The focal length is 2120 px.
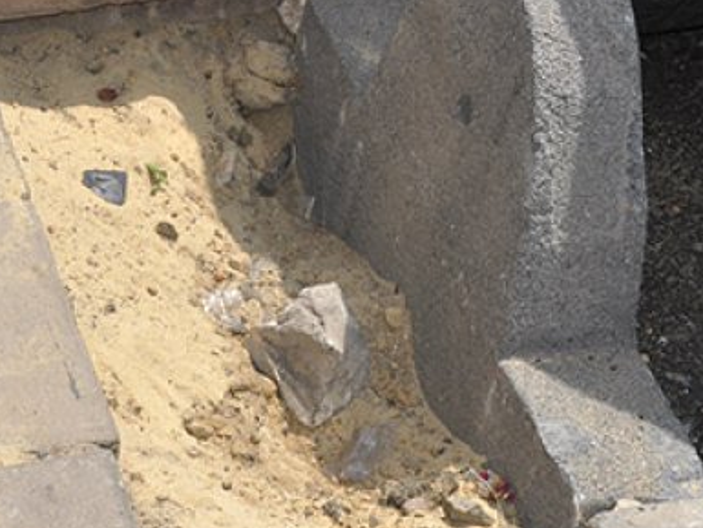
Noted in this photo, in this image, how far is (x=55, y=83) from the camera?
4.11 metres

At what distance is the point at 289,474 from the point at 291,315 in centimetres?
28

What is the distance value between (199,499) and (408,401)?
18.7 inches

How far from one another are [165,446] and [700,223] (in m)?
1.34

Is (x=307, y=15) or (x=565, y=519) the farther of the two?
(x=307, y=15)

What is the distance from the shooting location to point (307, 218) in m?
4.12

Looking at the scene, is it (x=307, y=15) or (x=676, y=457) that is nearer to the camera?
(x=676, y=457)

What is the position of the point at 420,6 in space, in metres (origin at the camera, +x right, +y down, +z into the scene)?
(0.12, -0.44, 3.60)

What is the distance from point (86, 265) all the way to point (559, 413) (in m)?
0.92

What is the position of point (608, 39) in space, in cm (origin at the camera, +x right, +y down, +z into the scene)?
(40, -35, 334)

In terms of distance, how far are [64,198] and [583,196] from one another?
1.02 meters

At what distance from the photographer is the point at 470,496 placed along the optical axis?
3359 millimetres

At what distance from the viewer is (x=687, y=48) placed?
4638mm

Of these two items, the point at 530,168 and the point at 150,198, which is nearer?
the point at 530,168

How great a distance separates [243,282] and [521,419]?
0.72 m

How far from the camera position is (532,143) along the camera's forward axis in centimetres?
328

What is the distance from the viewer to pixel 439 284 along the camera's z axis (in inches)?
141

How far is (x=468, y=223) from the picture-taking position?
137 inches

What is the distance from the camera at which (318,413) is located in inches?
141

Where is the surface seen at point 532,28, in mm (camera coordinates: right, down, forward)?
(279, -365, 3290)

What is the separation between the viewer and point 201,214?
3948 millimetres
